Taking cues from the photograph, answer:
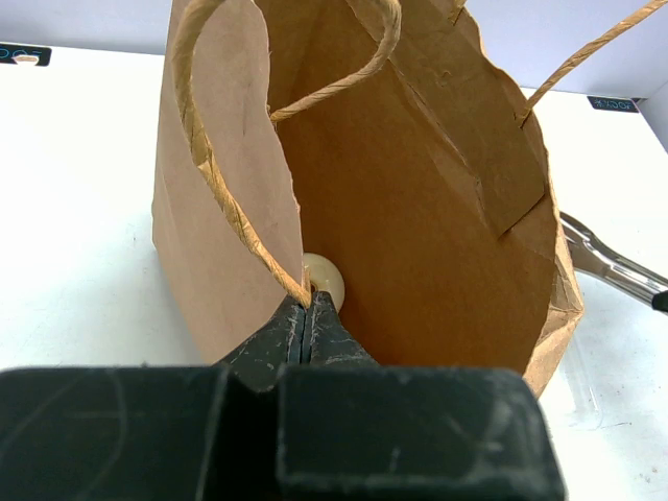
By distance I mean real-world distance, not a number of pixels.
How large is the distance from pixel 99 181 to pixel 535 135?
43.9cm

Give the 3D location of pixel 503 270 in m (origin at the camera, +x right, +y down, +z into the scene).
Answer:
(0.088, 0.008, 0.203)

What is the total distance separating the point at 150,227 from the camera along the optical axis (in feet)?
1.448

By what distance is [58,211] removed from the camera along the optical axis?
0.428 m

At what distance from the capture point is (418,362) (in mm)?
290

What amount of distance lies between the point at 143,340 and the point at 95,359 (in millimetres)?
43

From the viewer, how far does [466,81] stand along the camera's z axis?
0.214 m

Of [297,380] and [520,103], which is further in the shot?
[520,103]

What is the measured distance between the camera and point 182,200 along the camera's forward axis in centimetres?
25.9

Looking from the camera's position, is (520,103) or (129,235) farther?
(129,235)

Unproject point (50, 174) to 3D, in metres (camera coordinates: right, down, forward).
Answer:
(-0.302, -0.087, 0.444)

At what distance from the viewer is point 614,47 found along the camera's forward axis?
26.73 inches

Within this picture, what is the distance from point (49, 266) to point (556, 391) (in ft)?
1.829

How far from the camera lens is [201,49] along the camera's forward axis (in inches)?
7.34

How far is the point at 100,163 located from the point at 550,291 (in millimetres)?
473

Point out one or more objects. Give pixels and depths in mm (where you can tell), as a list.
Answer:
- string handle [283, 276]
- bag [418, 209]: 271 mm
- pale cream roll [326, 280]

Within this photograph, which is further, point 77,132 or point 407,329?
point 77,132

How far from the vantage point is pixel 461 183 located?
0.232m
